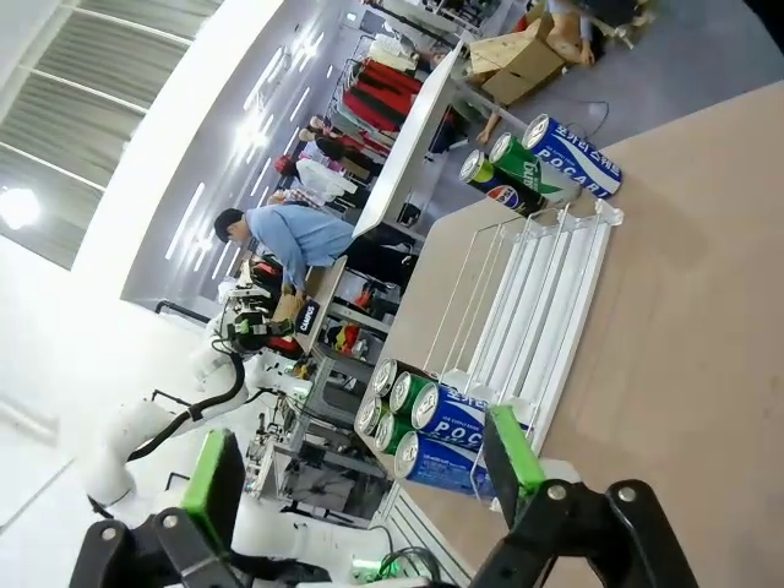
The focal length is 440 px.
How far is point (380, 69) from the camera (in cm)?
383.7
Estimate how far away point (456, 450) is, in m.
0.453
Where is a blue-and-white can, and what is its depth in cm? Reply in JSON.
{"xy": [445, 415], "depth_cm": 44.0}
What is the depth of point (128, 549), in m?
0.080
